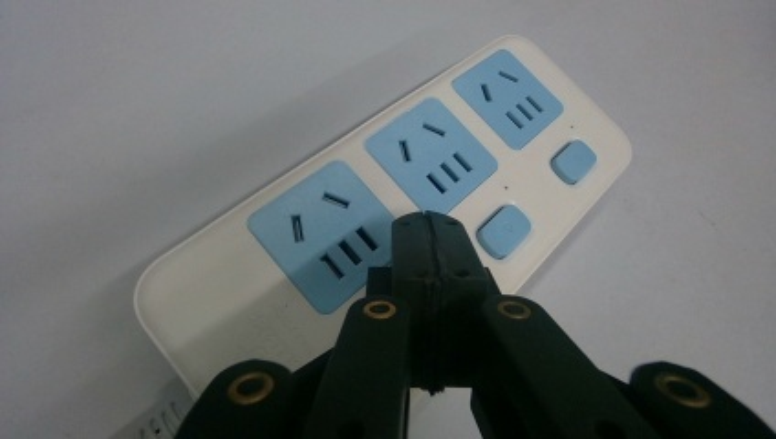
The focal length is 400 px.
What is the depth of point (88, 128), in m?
0.137
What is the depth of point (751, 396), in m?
0.161
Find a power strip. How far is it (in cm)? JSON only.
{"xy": [496, 150], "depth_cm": 13.7}
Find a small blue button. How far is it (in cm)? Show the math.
Location: (506, 229)
Endpoints: (490, 217), (517, 244)
Apparent size = sqrt((517 - 490)^2 + (244 - 217)^2) = 38 px
Actual size ≈ 1.2 cm
Distance = focal length * actual size / apparent size = 400 * 1.2 / 38 = 12.6 cm
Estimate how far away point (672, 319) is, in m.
0.165
